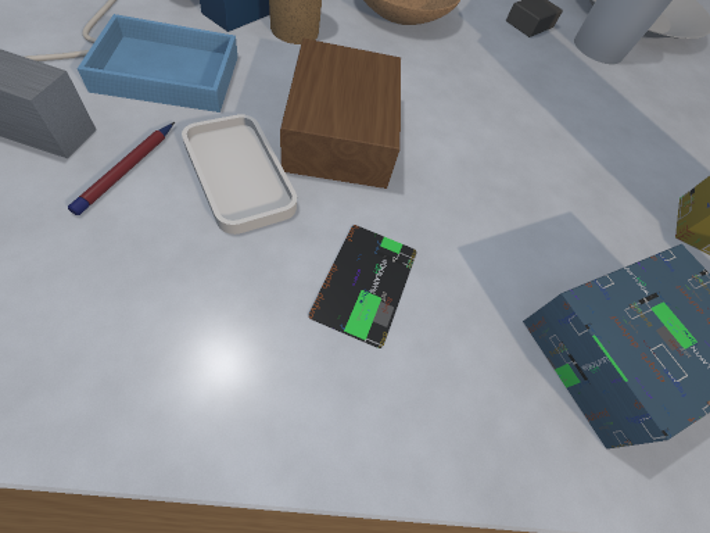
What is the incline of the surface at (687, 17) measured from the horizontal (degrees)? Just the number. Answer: 26
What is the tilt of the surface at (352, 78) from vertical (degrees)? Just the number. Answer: 90
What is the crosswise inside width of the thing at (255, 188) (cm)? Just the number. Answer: 5.4
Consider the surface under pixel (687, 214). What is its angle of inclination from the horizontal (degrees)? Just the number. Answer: 90
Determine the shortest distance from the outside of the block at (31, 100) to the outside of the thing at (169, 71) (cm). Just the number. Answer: 3.5
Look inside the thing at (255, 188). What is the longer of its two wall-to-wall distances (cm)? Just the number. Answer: 10.0
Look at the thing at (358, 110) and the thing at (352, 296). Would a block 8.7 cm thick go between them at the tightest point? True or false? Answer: false
